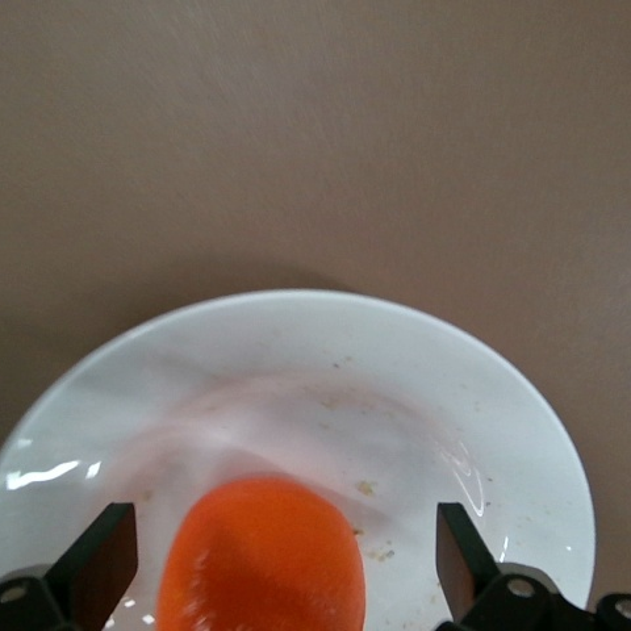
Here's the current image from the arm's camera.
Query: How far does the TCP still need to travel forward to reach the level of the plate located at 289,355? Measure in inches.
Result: The plate located at 289,355: 0.8 in.
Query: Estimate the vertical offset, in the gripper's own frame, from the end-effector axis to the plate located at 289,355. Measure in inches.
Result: Shift 1.9 in up.
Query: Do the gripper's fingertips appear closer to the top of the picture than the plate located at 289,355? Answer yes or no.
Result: No.
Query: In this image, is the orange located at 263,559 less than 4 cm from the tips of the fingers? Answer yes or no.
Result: Yes.
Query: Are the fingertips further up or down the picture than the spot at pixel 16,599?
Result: The fingertips are further up in the picture.
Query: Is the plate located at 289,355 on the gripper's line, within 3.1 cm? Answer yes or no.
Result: No.
